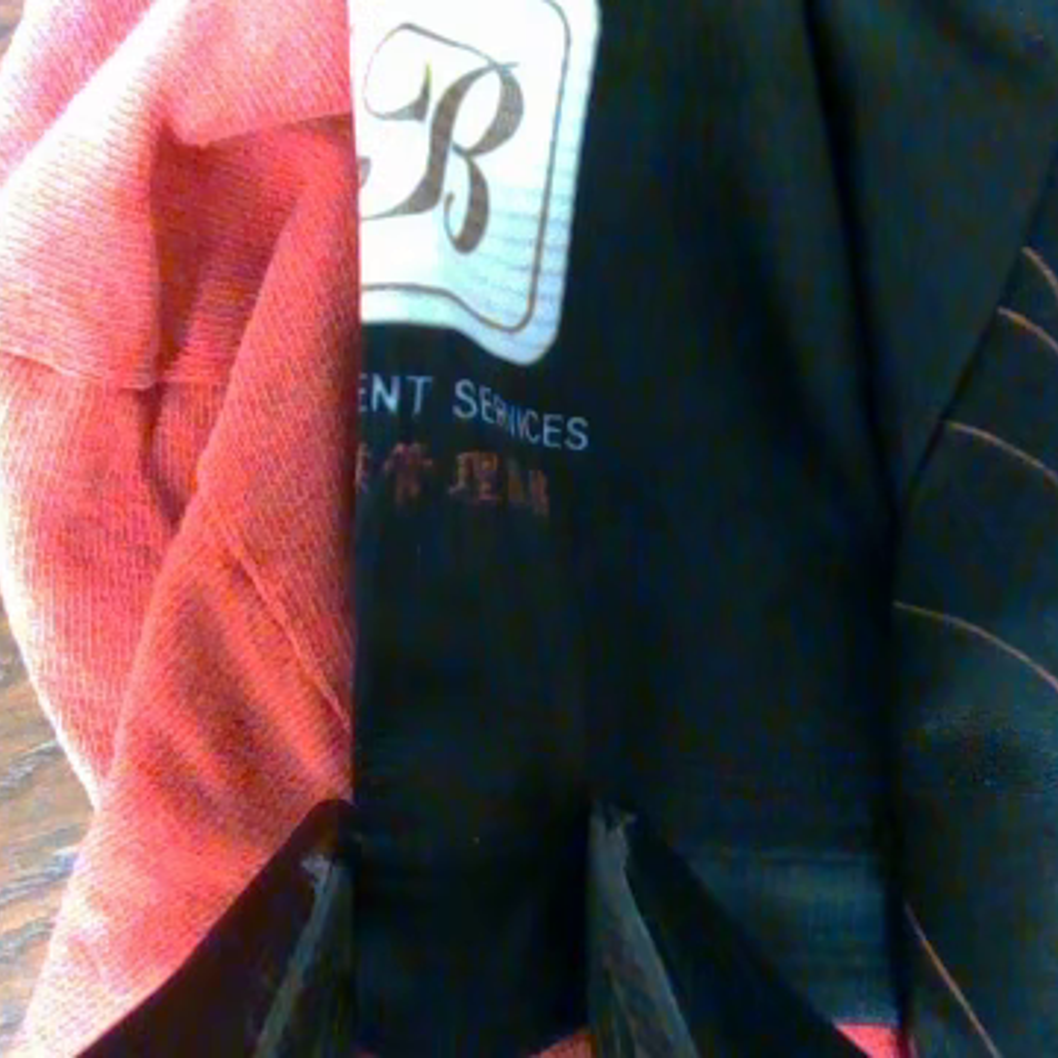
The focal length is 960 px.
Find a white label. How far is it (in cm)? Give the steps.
Pixel: (468, 63)
Edge pixels: (362, 182), (574, 182)
Size in the image = 574 - 362 = 212 px
True size: about 1.9 cm
Depth = focal length * true size / size in the image = 960 * 1.9 / 212 = 8.6 cm
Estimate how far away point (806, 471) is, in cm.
9.0
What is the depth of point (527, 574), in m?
0.088
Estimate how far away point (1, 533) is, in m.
0.094
